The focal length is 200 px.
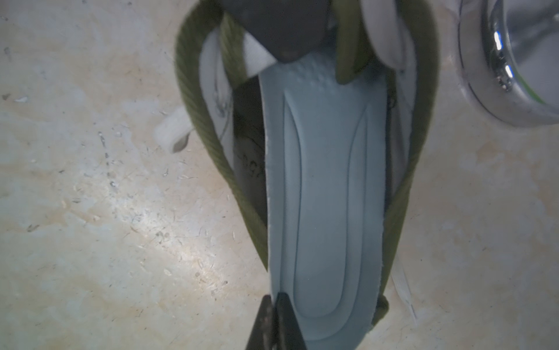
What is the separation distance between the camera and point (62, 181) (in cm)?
13.4

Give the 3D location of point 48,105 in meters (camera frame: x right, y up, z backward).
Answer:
(-0.148, 0.047, -0.127)

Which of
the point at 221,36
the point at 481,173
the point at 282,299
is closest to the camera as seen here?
the point at 221,36

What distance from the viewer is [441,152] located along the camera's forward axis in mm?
161

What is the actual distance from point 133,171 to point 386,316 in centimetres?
23.7

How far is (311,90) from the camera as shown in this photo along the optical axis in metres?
0.075

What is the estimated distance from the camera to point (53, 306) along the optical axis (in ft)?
0.473

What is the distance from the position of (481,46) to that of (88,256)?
12.60 inches

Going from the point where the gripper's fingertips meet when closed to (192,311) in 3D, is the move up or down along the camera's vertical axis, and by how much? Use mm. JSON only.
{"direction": "down", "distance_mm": 44}

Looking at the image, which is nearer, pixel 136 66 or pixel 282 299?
pixel 282 299

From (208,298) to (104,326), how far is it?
0.080m

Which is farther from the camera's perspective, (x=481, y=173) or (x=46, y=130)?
(x=481, y=173)

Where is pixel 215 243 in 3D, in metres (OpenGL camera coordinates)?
(-0.047, -0.043, -0.151)

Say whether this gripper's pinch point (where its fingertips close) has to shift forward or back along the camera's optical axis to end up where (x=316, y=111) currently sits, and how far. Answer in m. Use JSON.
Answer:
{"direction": "back", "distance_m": 0.018}

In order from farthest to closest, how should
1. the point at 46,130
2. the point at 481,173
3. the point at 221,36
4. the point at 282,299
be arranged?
the point at 481,173 > the point at 46,130 > the point at 282,299 > the point at 221,36

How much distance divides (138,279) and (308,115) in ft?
0.543

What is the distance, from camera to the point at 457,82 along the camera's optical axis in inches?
6.06

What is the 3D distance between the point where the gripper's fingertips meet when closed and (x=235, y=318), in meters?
0.091

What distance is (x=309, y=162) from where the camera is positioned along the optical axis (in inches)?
3.20

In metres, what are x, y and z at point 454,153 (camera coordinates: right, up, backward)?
(0.148, 0.023, -0.162)

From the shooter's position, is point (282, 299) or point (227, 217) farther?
point (227, 217)

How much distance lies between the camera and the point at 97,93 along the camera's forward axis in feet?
0.423

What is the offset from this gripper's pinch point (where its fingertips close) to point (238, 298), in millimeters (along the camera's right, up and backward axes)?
(-32, -36, -63)

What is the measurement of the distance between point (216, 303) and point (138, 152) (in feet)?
0.398

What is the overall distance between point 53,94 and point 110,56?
0.141 feet

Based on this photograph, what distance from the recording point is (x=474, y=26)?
5.72 inches

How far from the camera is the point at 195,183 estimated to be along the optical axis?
0.470 ft
